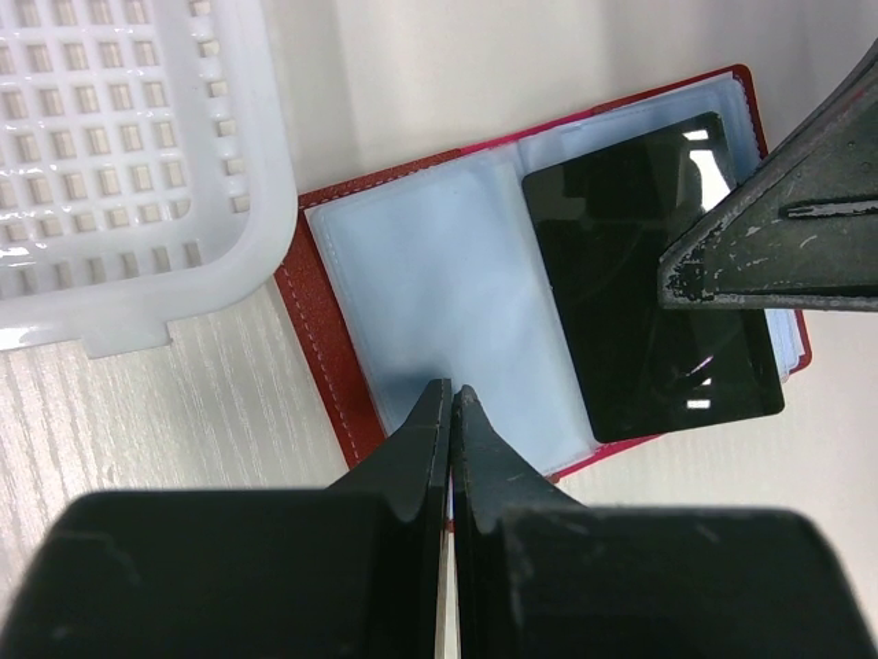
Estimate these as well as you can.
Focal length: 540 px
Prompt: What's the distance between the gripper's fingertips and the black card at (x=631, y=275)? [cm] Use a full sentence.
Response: The Euclidean distance from the gripper fingertips to the black card at (x=631, y=275) is 6.9 centimeters.

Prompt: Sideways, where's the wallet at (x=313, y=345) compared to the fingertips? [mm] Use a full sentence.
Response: To line the gripper up with the wallet at (x=313, y=345), it needs to move 37 millimeters left.

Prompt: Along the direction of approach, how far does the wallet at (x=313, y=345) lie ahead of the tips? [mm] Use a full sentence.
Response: Counting only the direction the gripper points, the wallet at (x=313, y=345) is ahead of the jaw tips by 9 millimeters.

